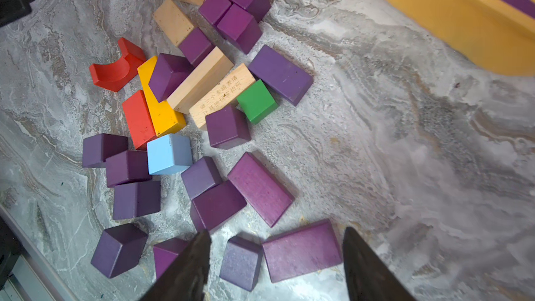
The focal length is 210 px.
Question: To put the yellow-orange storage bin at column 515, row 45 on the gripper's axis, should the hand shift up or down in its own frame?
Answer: up

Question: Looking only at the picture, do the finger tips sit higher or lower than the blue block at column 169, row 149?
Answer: Lower.

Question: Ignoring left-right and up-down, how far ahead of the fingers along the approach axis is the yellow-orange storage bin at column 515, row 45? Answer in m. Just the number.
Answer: 0.071

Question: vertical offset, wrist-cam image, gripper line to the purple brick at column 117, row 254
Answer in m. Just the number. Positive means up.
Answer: -0.103

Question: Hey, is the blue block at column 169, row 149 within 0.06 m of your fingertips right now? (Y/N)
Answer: N.

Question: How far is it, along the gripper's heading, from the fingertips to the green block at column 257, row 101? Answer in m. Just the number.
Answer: 0.127

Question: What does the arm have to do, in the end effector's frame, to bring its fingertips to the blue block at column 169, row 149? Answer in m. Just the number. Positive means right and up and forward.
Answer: -0.100, -0.026, 0.106

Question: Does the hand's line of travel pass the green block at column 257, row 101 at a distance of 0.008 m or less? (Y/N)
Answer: N.

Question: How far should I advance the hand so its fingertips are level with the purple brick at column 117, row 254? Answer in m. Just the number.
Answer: 0.059

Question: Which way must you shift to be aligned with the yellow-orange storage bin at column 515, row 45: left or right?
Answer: right

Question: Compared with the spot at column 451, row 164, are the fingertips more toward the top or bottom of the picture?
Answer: Bottom.

